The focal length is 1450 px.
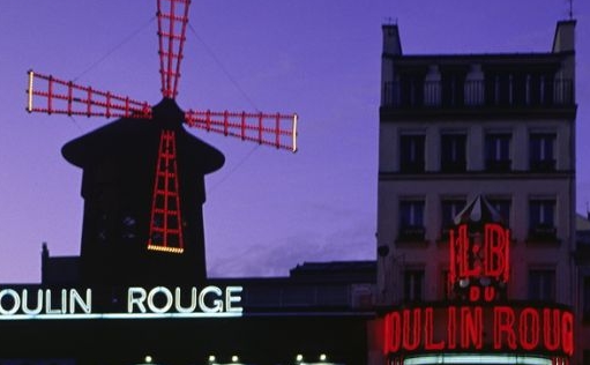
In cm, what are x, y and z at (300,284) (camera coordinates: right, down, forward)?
(22, 396, 5608)

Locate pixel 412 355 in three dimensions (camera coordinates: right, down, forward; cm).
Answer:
(407, 597, 4997)

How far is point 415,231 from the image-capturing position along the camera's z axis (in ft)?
174

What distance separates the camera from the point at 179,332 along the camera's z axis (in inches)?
2091

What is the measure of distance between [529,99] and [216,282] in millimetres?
14551

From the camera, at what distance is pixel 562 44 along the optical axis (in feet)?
177

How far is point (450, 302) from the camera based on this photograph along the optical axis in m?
49.4

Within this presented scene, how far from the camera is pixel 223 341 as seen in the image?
52931mm

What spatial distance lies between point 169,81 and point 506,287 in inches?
645

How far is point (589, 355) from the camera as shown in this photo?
52.1m

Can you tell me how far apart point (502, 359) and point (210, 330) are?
1091cm

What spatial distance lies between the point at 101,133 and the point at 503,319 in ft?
58.8

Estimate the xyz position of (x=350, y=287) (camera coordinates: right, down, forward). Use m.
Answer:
(2.09, 3.95, 54.71)

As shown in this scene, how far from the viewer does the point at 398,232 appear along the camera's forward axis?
53299 millimetres

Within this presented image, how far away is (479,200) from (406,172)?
13.5ft

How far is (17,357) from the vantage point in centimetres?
5406

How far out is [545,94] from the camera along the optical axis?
53.2m

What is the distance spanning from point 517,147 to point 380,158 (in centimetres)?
507
